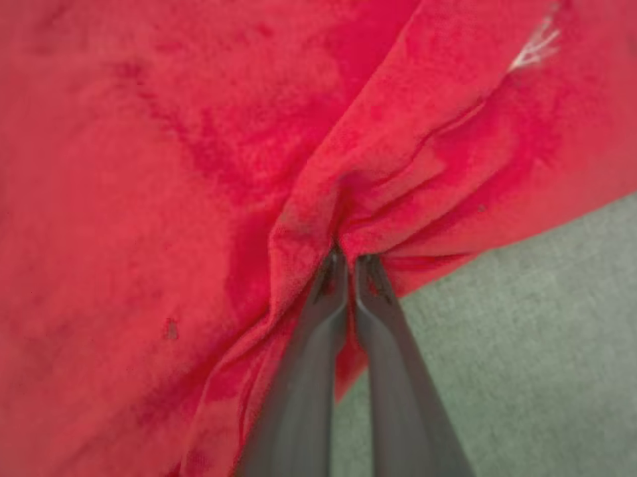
In this picture, how far from the camera is the point at [630, 393]? Answer: Approx. 106 millimetres
In this picture, how far from the camera is the point at [634, 309]? Answer: Approx. 106 millimetres
In this picture, how far from the camera is the point at [601, 360]? Answer: Approx. 105 millimetres
In this picture, how far from the camera is the point at [553, 434]? Answer: Approx. 105 millimetres
In this picture, how far from the camera is the point at [603, 399]? Answer: Approx. 106 millimetres
